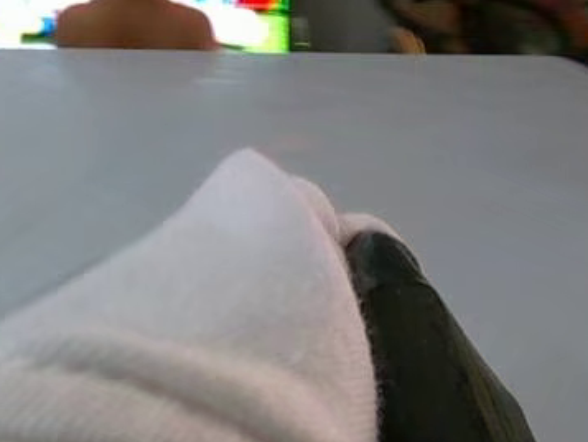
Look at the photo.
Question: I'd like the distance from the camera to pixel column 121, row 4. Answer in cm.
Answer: 99.1 centimetres

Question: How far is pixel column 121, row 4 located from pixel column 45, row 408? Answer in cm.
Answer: 101.4 centimetres

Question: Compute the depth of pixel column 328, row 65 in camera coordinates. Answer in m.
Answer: 0.855 metres

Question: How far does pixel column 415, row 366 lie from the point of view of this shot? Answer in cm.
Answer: 6.2 centimetres

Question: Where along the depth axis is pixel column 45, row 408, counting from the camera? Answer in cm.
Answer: 6.4 centimetres

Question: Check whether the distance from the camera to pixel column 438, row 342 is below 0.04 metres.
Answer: no

